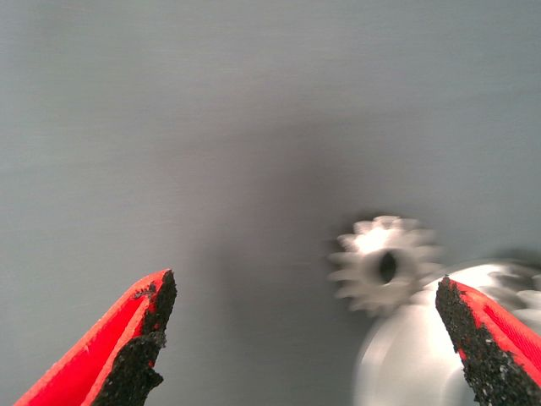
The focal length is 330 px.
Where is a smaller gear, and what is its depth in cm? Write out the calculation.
Location: (387, 264)
Edges: (338, 297), (423, 228)
Apparent size = sqrt((423 - 338)^2 + (297 - 228)^2) = 109 px
True size: about 5.4 cm
Depth = focal length * true size / apparent size = 330 * 5.4 / 109 = 16.3 cm
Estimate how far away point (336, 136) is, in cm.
16.0
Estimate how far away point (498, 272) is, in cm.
15.4
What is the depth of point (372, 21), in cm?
15.5
